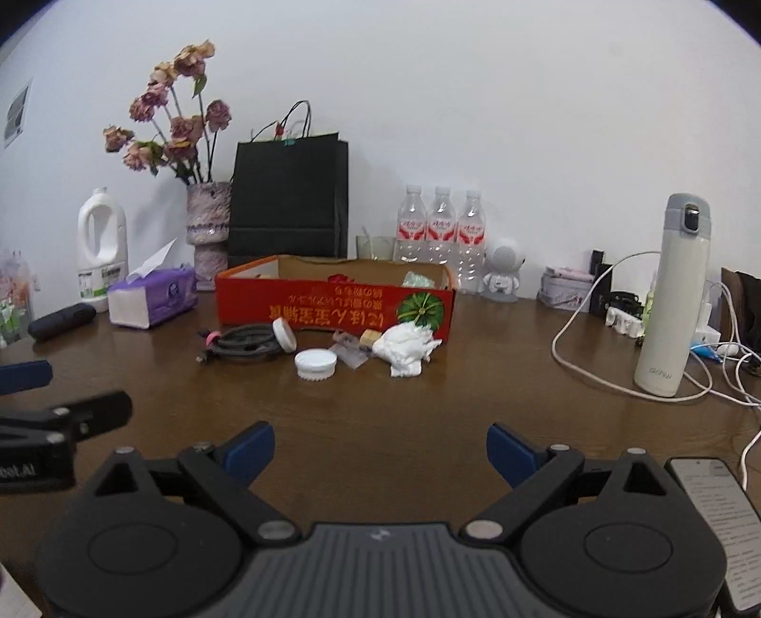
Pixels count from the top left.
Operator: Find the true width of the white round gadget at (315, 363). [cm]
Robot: Roughly 3.8 cm
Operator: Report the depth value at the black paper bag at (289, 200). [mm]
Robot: Roughly 666 mm
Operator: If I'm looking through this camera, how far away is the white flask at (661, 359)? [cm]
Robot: Roughly 30.2 cm
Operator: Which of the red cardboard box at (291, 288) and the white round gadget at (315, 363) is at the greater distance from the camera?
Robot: The red cardboard box
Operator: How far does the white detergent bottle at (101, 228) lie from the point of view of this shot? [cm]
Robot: Roughly 50.2 cm
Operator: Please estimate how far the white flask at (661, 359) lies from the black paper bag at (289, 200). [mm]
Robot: Roughly 690 mm
